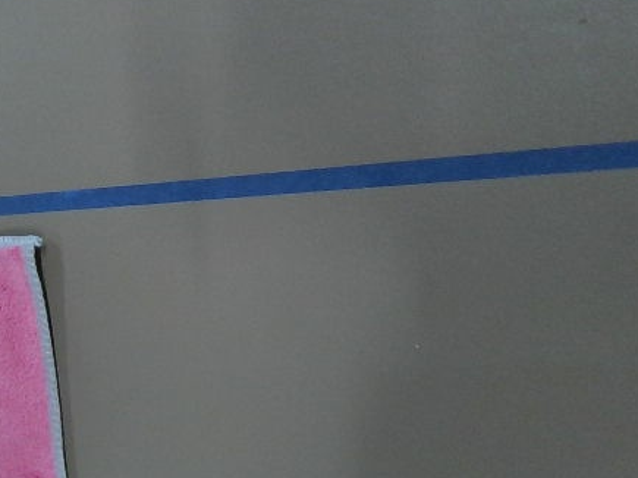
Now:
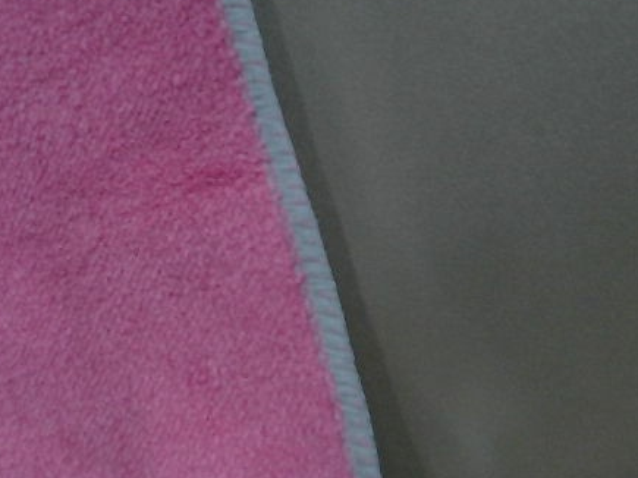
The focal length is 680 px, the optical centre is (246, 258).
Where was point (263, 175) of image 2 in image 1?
out of view
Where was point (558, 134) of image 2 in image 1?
out of view
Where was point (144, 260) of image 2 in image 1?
out of view
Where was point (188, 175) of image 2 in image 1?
[24, 473]
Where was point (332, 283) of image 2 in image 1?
out of view
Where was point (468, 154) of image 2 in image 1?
out of view
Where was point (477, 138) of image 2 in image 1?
out of view
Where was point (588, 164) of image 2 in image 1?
out of view
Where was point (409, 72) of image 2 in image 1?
[116, 460]
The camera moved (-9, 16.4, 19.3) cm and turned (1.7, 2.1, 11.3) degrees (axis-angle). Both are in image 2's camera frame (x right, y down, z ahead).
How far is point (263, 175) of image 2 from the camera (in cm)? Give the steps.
Match in image 1: out of view, so can't triangulate
Depth ≈ 15.1 cm
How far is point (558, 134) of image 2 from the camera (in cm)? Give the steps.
Match in image 1: out of view, so can't triangulate
Depth ≈ 13.7 cm
